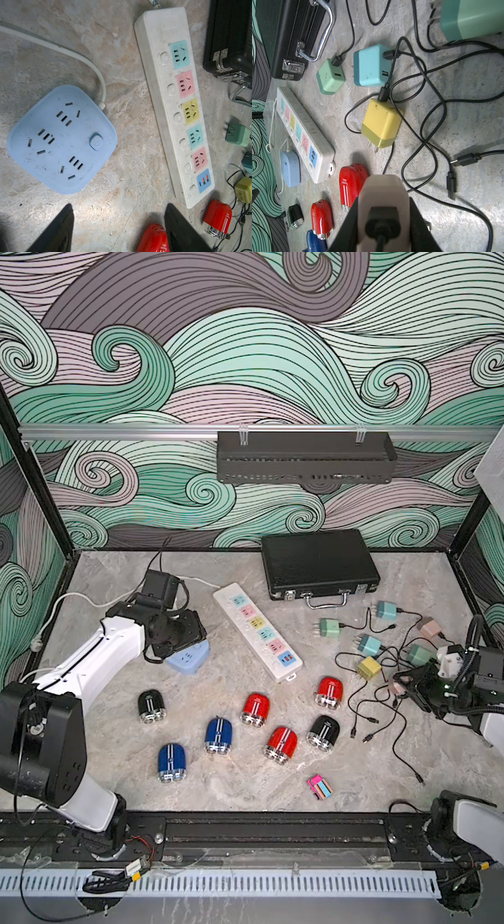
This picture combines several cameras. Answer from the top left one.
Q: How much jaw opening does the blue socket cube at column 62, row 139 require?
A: 9.8cm
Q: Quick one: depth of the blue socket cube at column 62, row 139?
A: 15.4cm
